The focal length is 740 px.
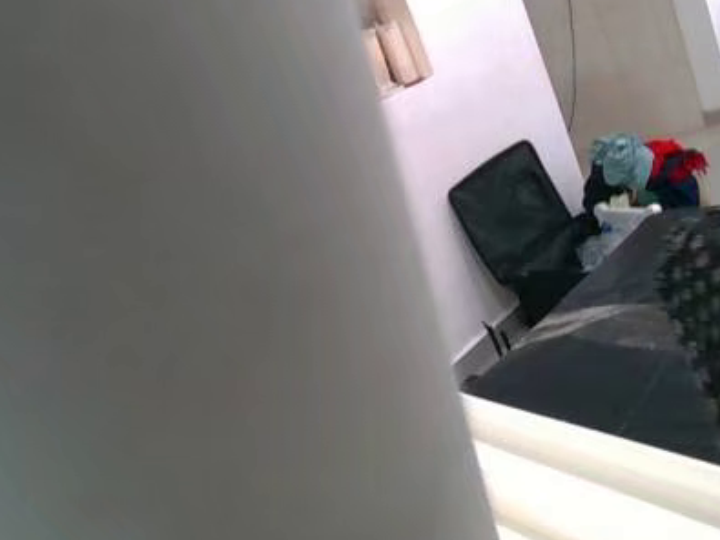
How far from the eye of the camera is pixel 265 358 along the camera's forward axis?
0.209 feet

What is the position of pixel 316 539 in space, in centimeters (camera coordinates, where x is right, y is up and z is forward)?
(-0.4, -2.3, 6.5)

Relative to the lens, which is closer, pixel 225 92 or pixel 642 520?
pixel 225 92

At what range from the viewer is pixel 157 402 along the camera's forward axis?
63mm

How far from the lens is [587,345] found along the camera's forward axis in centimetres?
57.1

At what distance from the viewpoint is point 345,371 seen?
6.7 centimetres

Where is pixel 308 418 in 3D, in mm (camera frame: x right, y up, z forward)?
(-4, -13, 66)

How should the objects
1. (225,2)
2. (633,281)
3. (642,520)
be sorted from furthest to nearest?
(633,281), (642,520), (225,2)

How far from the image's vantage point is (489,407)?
1.749 ft

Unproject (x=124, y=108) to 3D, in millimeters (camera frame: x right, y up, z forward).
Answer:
(-14, 10, 45)

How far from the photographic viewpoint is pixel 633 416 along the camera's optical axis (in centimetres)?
46.3

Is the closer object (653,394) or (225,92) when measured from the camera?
(225,92)

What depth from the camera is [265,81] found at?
0.159 feet

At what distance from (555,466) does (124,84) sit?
421 mm

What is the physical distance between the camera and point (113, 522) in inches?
2.53

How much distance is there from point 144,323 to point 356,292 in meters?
0.02

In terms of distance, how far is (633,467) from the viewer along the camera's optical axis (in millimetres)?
397

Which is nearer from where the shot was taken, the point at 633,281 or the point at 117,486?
the point at 117,486

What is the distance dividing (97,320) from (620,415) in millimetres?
459

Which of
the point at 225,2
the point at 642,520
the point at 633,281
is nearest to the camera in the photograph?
the point at 225,2

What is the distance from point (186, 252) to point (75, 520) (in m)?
0.03
